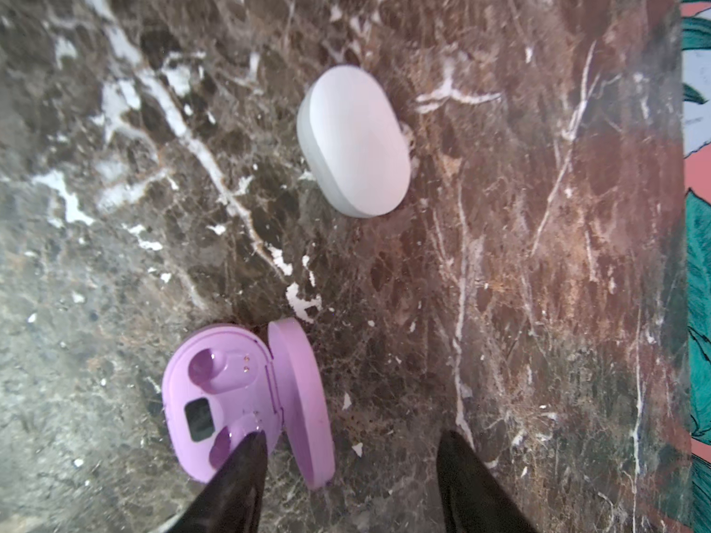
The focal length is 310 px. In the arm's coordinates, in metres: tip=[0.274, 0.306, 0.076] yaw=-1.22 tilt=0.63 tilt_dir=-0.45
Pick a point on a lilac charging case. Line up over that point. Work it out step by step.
Lilac charging case: at (237, 388)
Spot straight below the gripper: (331, 430)
Error right in the image ≈ -0.024 m
Error up in the image ≈ 0.004 m
Image right, in the arm's axes = (cos(yaw), sin(yaw)) = (cos(-1.22), sin(-1.22)) = (0.344, -0.939)
Image up, in the arm's axes = (-sin(yaw), cos(yaw)) = (0.939, 0.344)
Move = error right · image right + error up · image up = -0.024 · (0.344, -0.939) + 0.004 · (0.939, 0.344) = (-0.004, 0.024) m
New position = tip + move = (0.274, 0.306) + (-0.004, 0.024) = (0.270, 0.330) m
Distance to move = √((-0.004)² + 0.024²) = 0.024 m
Lined up to begin with (within 0.02 m)? 0.024 ≥ 0.02, so no
